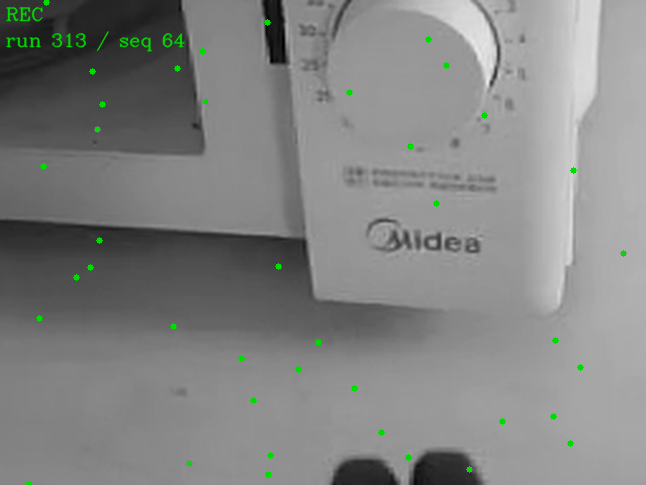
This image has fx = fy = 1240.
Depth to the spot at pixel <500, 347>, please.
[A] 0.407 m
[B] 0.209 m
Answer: [A] 0.407 m
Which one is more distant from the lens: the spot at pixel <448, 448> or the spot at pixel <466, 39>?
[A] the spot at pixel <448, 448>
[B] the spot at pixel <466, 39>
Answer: [A] the spot at pixel <448, 448>
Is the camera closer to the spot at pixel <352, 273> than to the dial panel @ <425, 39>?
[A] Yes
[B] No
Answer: [B] No
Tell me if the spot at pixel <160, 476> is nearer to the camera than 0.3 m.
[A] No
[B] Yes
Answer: [A] No
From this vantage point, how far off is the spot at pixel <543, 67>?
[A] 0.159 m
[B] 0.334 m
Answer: [B] 0.334 m
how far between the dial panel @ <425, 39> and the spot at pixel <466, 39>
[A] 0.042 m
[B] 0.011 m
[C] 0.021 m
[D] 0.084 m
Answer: [B] 0.011 m
